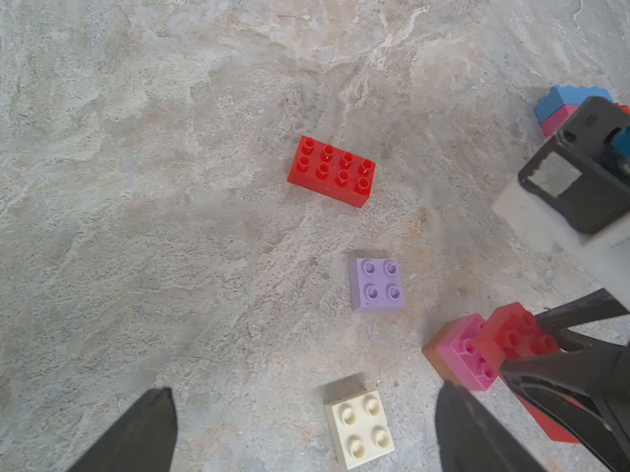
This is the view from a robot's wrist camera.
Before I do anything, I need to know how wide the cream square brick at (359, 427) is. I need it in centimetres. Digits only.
3.3

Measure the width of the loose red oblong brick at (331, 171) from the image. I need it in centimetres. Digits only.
3.5

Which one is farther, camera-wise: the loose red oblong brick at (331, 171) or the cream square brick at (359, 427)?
loose red oblong brick

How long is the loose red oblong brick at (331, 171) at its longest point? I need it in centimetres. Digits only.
6.1

